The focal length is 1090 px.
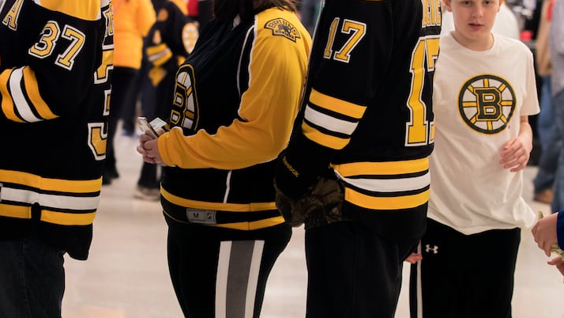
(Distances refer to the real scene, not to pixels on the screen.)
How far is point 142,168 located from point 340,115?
18.0 ft

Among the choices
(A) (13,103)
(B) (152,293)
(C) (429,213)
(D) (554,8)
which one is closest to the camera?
(A) (13,103)

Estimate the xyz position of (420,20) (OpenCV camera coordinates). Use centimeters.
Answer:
(32, -33, 259)

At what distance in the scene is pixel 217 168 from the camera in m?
2.81

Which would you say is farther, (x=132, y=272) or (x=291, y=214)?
(x=132, y=272)

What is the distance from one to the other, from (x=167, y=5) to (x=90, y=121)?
4750mm

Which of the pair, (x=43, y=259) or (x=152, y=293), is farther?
(x=152, y=293)

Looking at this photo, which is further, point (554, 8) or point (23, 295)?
point (554, 8)

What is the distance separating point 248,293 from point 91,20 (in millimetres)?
817

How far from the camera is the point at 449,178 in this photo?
312cm

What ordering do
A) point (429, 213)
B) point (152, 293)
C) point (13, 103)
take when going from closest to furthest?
point (13, 103)
point (429, 213)
point (152, 293)

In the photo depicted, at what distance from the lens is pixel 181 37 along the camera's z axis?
7.40 m

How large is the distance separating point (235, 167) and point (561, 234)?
84 cm

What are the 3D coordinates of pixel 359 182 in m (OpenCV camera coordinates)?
(0.18, 0.05, 2.58)

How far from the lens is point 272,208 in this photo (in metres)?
2.89

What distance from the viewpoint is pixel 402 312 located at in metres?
5.26

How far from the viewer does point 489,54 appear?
10.4ft

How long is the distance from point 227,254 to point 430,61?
0.71 metres

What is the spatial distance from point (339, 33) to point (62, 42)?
658 millimetres

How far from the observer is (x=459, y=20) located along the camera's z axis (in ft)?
10.4

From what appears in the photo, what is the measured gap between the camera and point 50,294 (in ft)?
8.97

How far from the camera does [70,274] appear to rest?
553 centimetres

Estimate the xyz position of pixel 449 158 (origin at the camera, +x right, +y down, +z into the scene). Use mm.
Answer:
(470, -2, 3138)
